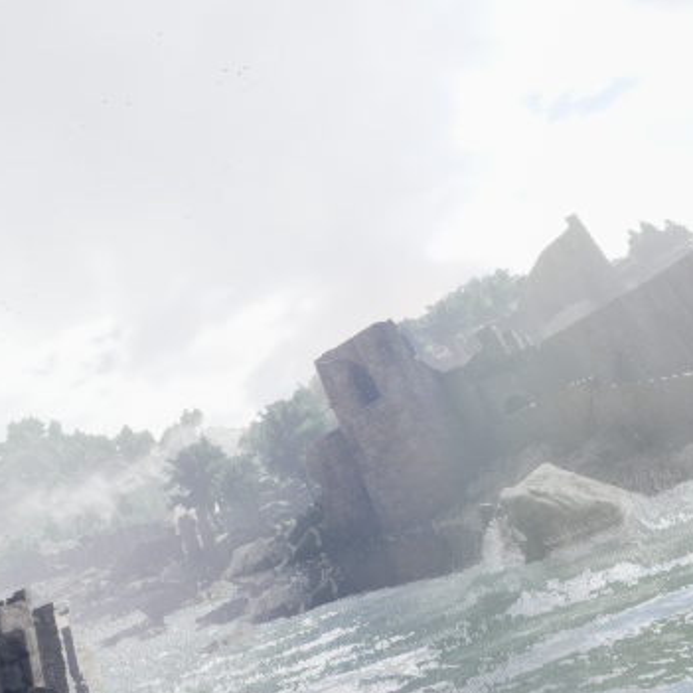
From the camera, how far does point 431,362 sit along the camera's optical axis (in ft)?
276

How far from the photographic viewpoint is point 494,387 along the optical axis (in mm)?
44992

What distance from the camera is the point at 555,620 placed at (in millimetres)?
21244

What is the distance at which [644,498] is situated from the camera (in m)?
26.6

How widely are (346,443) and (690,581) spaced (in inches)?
1056

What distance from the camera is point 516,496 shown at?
76.2ft

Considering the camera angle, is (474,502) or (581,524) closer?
(581,524)

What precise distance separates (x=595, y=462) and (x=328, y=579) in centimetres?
1673

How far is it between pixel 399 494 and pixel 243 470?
4104 centimetres

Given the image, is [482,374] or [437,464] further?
[482,374]

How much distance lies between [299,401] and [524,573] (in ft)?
185

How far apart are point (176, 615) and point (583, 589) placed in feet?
89.2

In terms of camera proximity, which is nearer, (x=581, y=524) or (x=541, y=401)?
(x=581, y=524)

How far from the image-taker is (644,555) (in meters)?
22.9

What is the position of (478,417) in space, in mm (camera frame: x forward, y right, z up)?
(42695, 7779, -3967)

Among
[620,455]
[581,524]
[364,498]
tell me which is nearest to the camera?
[581,524]

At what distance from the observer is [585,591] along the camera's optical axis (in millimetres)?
22250

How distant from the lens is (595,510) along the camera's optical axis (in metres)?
23.0

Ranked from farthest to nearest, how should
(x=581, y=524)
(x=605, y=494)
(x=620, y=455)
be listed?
(x=620, y=455) > (x=605, y=494) > (x=581, y=524)

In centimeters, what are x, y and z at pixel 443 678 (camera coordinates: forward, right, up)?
(1899, 225, -840)

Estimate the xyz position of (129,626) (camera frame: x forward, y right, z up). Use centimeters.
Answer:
(4573, -1536, -1893)

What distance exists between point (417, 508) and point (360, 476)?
515 cm

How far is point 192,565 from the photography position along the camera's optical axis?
6686 cm
